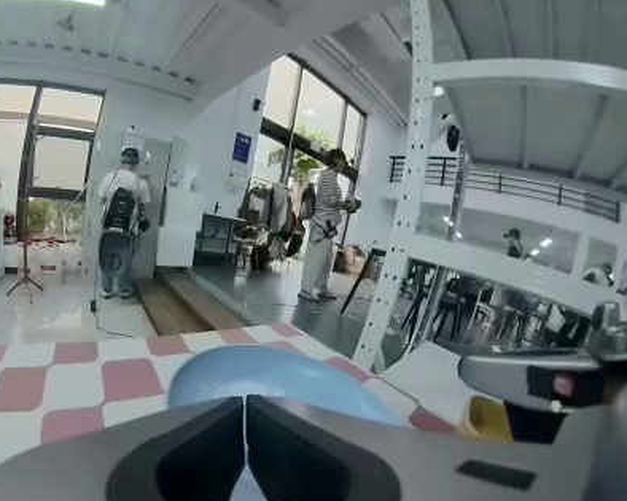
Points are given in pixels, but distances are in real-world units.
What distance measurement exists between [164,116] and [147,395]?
3.648m

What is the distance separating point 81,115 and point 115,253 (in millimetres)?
2150

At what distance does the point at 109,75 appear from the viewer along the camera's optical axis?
1.966m

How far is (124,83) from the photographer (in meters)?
2.177

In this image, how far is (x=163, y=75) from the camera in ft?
8.099

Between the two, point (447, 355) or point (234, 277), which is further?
point (234, 277)

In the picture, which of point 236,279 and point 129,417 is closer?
point 129,417

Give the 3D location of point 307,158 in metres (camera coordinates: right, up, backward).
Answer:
(-0.071, 2.144, -5.575)

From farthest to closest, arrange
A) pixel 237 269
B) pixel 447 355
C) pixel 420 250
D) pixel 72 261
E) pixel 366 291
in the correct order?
pixel 366 291, pixel 237 269, pixel 72 261, pixel 447 355, pixel 420 250

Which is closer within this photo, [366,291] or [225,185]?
[225,185]

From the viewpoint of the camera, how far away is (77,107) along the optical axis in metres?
1.938

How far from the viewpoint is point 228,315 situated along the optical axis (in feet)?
6.063

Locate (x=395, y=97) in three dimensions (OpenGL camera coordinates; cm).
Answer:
(234.7, 405.8, -615.4)

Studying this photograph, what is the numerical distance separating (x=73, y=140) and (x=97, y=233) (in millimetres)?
1465

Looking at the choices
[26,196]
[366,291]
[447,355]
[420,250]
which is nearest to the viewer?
[420,250]

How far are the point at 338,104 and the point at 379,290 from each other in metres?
6.719

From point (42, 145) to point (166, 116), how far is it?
5.624 feet

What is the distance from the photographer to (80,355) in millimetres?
203

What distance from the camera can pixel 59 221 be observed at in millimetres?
2000

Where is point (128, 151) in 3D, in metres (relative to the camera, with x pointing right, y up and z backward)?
(-1.733, 1.053, -1.840)

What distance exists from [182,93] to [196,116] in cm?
40.0

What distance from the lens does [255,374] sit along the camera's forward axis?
28.2 centimetres

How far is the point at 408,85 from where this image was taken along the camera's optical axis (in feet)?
18.498
